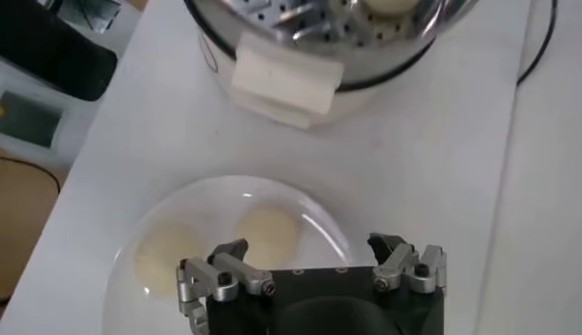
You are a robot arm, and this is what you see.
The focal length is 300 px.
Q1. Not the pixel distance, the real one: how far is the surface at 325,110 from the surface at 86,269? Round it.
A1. The surface at 325,110 and the surface at 86,269 are 34 cm apart.

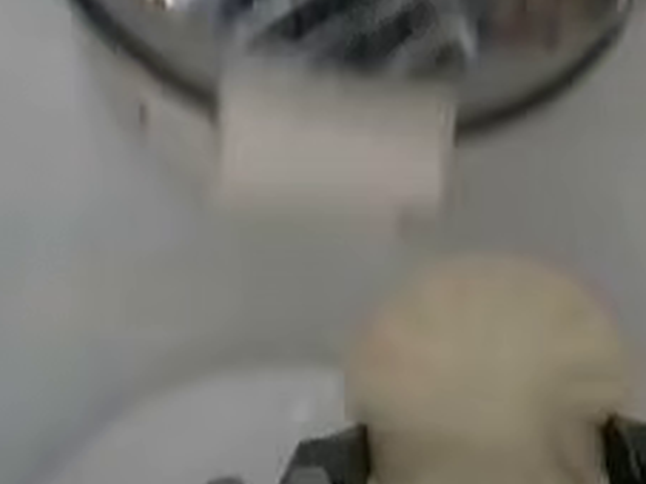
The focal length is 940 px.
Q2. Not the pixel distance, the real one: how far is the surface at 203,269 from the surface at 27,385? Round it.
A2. The surface at 203,269 and the surface at 27,385 are 11 cm apart.

